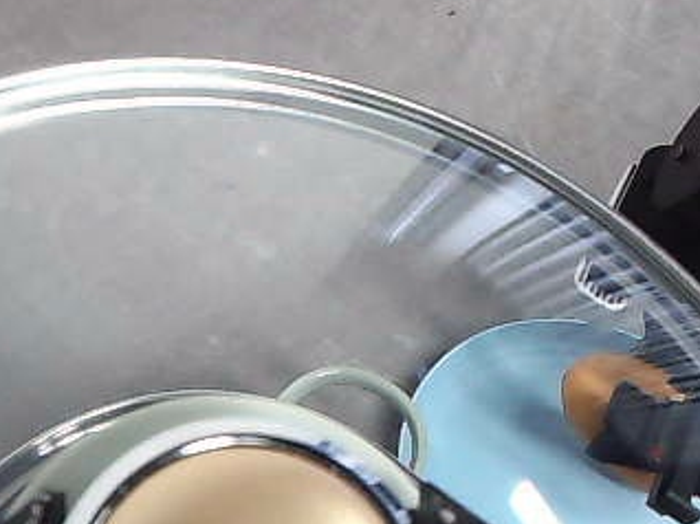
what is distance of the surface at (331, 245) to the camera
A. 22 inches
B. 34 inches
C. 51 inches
A.
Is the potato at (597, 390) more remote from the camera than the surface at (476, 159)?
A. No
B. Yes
B.
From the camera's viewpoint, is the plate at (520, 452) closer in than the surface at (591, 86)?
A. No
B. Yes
B.
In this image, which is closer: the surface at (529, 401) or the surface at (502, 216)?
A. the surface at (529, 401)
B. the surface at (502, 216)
B.
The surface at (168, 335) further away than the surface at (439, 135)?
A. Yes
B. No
A.
